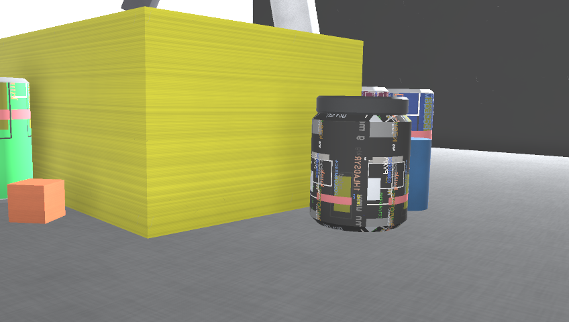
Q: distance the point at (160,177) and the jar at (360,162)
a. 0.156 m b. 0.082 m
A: a. 0.156 m
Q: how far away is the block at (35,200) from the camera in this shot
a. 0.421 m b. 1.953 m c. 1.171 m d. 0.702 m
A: a. 0.421 m
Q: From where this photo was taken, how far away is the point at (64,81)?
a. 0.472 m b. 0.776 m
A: a. 0.472 m
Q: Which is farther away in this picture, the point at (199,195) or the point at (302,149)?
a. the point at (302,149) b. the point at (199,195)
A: a. the point at (302,149)
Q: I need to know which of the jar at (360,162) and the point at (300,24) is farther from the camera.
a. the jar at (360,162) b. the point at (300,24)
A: b. the point at (300,24)
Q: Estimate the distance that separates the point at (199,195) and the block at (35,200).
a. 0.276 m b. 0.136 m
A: b. 0.136 m
